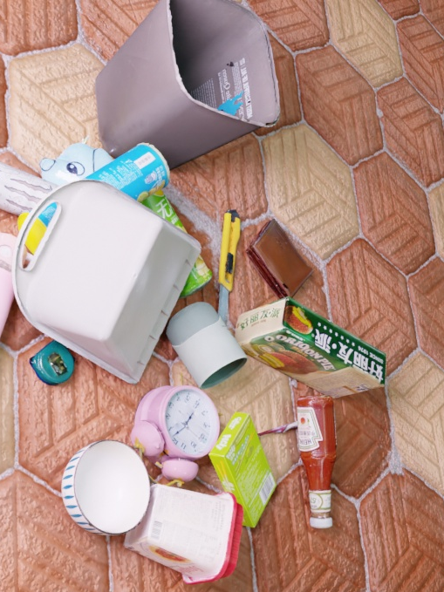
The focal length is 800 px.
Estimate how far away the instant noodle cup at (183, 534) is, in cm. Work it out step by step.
Edge pixels: (125, 535), (240, 535)
Actual span ~ 15.1 cm
Apparent span = 240 - 125 = 115 px
Depth = focal length * actual span / apparent span = 800 * 15.1 / 115 = 105.0 cm
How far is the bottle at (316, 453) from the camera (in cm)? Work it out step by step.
Edge pixels: (316, 395), (316, 529)
Actual span ~ 21.0 cm
Apparent span = 529 - 395 = 134 px
Depth = focal length * actual span / apparent span = 800 * 21.0 / 134 = 125.4 cm
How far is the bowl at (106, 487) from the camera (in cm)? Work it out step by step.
Edge pixels: (106, 439), (106, 535)
Actual span ~ 12.0 cm
Apparent span = 535 - 439 = 96 px
Depth = focal length * actual span / apparent span = 800 * 12.0 / 96 = 100.0 cm
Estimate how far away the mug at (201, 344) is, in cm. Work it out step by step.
Edge pixels: (181, 309), (227, 378)
Actual span ~ 12.1 cm
Apparent span = sqrt((227 - 181)**2 + (378 - 309)**2) = 83 px
Depth = focal length * actual span / apparent span = 800 * 12.1 / 83 = 116.6 cm
